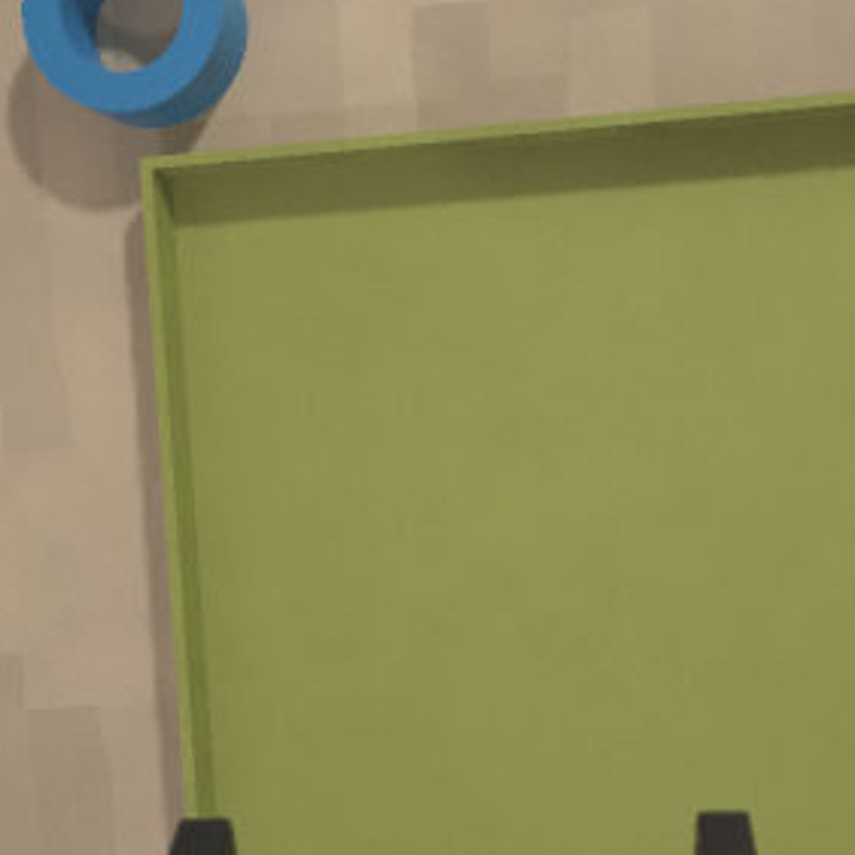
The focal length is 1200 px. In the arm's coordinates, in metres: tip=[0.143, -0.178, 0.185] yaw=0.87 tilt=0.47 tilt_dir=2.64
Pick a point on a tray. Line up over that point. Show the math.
Tray: pixel (649, 603)
Where the gripper would land: (574, 605)
Error right in the image ≈ 0.019 m
Error up in the image ≈ 0.001 m
Image right, in the arm's axes = (cos(yaw), sin(yaw)) = (cos(0.87), sin(0.87)) = (0.645, 0.764)
Image up, in the arm's axes = (-sin(yaw), cos(yaw)) = (-0.764, 0.645)
Move = error right * image right + error up * image up = 0.019 * (0.645, 0.764) + 0.001 * (-0.764, 0.645) = (0.011, 0.015) m
Goal = tip + move = (0.143, -0.178) + (0.011, 0.015) = (0.154, -0.163) m
Distance to move = sqrt(0.011^2 + 0.015^2) = 0.019 m
Lined up before the move (within 0.02 m)? 0.019 < 0.02, so yes
